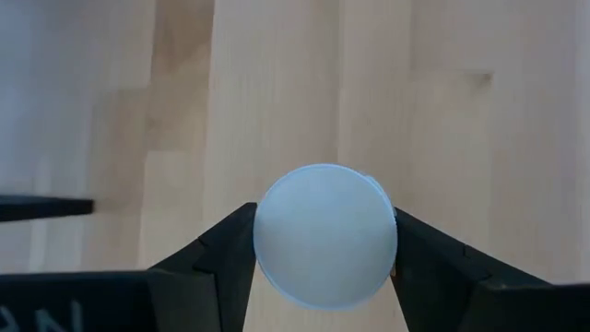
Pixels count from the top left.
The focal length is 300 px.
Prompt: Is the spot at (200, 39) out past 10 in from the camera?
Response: no

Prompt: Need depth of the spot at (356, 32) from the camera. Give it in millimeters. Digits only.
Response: 201

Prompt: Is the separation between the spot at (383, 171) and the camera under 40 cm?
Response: yes

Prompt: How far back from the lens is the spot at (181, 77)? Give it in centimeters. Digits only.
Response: 22.1

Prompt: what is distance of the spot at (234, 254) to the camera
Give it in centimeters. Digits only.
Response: 7.2

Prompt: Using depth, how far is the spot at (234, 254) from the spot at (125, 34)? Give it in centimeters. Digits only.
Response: 23.4

